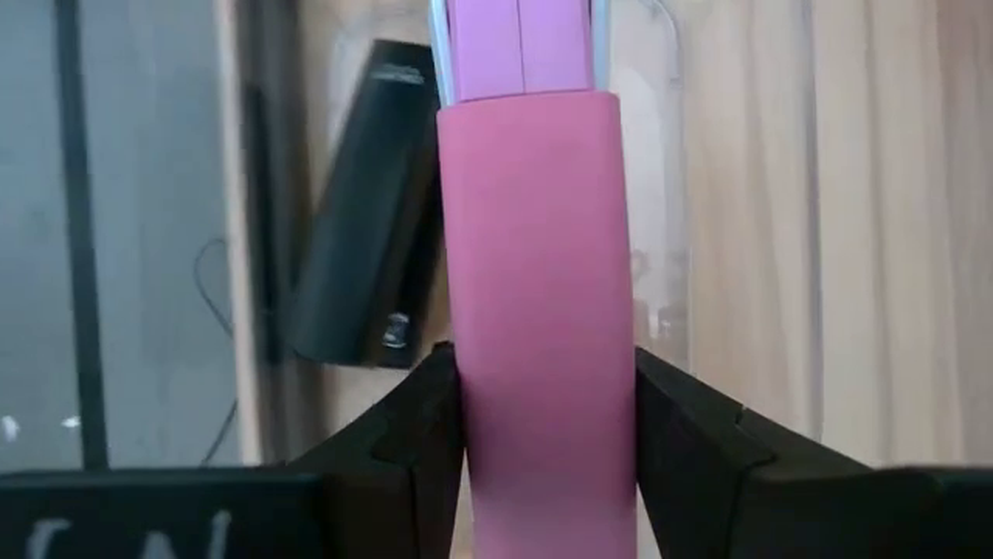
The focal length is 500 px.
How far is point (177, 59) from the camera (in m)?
0.208
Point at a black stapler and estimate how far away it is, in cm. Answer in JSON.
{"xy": [365, 233], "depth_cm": 15.9}
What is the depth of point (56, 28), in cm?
22.2
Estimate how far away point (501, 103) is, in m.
0.085
